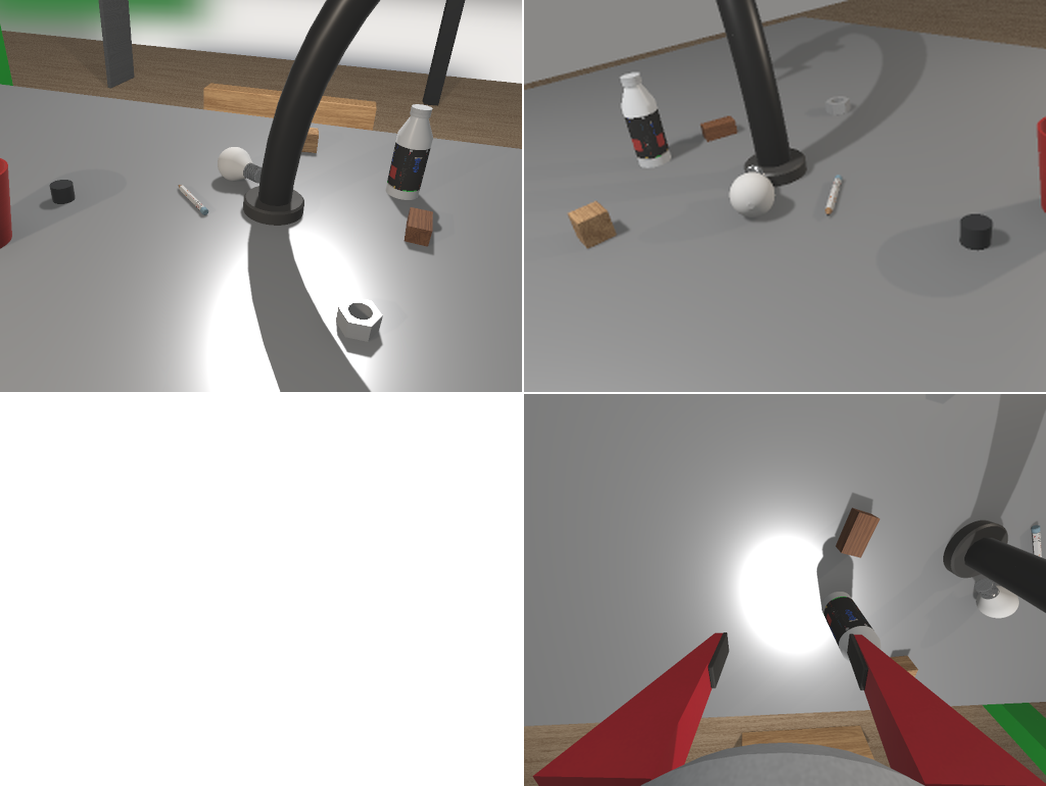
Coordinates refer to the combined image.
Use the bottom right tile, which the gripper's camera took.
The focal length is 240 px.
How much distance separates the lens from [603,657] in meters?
0.391

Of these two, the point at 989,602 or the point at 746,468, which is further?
the point at 989,602

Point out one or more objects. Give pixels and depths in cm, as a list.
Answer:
- bottle (846,620): 33.5 cm
- bulb (994,599): 39.8 cm
- block (857,533): 31.8 cm
- pencil (1036,540): 38.9 cm

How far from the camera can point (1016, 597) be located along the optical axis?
0.397 m

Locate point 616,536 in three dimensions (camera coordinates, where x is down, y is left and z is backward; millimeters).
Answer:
(-66, 207, -298)

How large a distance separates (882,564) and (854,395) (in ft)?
0.721

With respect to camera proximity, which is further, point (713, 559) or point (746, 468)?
point (713, 559)

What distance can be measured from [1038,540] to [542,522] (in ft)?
2.280

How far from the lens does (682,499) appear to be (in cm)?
28.8

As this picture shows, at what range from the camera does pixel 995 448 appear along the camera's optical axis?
0.313 m

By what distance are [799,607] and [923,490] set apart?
24.2 cm

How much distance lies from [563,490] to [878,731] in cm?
36.5

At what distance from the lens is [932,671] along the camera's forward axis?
0.552 m

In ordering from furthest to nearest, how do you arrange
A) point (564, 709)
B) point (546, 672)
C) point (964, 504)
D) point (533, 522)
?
point (564, 709) → point (546, 672) → point (964, 504) → point (533, 522)

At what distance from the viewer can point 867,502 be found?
1.062ft

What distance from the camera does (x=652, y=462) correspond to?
264 millimetres

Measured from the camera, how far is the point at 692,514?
0.298 m

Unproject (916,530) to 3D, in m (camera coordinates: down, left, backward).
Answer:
(-0.087, -0.194, -0.357)
